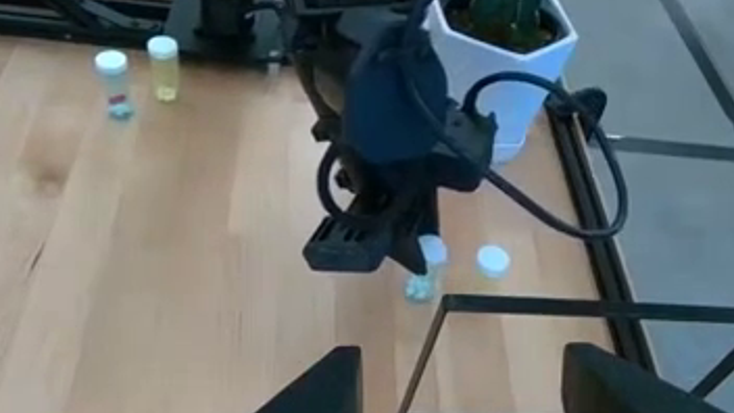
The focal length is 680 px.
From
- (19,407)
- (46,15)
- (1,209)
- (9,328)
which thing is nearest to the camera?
(19,407)

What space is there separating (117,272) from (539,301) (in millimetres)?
351

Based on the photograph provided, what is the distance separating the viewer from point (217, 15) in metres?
0.732

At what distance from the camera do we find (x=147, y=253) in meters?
0.574

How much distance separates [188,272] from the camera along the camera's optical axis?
56.6 centimetres

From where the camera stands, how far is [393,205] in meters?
0.460

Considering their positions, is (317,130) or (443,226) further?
(443,226)

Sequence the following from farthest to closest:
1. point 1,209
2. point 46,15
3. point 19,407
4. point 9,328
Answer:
point 46,15, point 1,209, point 9,328, point 19,407

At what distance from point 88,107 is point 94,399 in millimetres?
318

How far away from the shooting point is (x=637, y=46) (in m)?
2.579

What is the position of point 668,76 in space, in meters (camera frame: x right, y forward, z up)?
(1.098, 2.463, 0.473)

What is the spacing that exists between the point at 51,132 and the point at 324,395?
64.3cm

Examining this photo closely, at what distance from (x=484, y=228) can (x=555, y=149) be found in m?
0.155

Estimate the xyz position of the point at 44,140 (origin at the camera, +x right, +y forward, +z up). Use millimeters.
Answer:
(-294, 647, 59)

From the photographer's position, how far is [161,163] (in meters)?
0.646

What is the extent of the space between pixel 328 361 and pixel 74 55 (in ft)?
2.373

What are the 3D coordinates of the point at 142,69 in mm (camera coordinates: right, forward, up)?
(-231, 734, 140)

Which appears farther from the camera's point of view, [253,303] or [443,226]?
[443,226]

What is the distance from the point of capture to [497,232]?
645 mm

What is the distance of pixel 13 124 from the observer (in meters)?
0.656

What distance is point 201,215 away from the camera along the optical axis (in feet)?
2.003

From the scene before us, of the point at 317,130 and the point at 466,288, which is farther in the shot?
the point at 466,288

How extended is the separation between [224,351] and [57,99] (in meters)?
0.331
